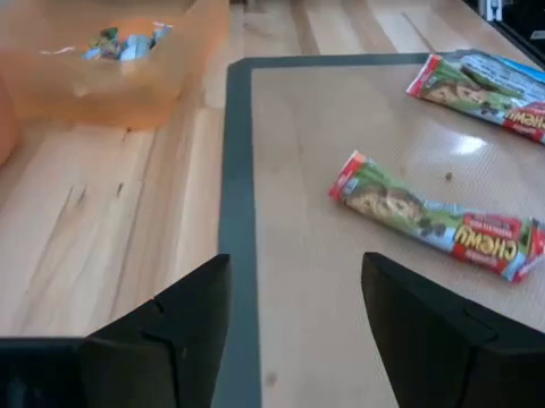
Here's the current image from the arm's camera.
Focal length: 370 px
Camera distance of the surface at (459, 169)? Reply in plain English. It's 28.9 centimetres away.
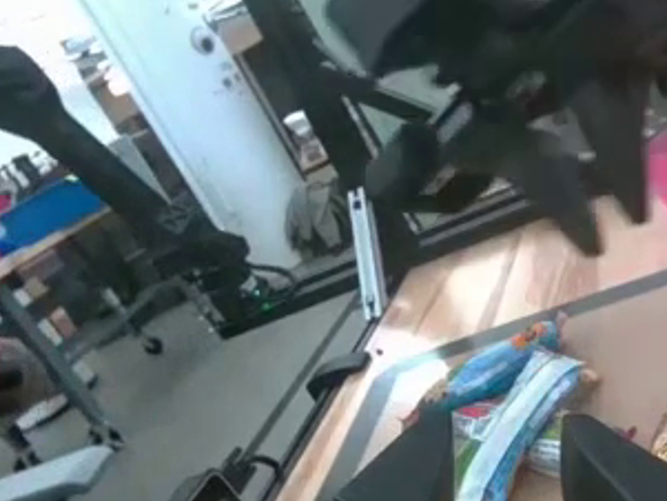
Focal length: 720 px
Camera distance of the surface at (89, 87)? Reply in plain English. It's 391.3 centimetres away.
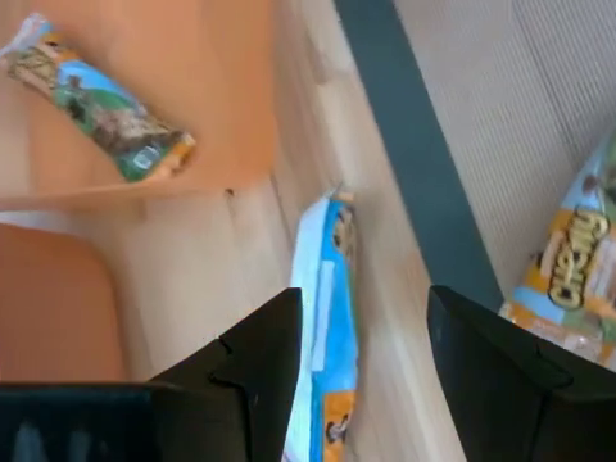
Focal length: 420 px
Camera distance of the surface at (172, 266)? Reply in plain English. It's 22.1 centimetres away.
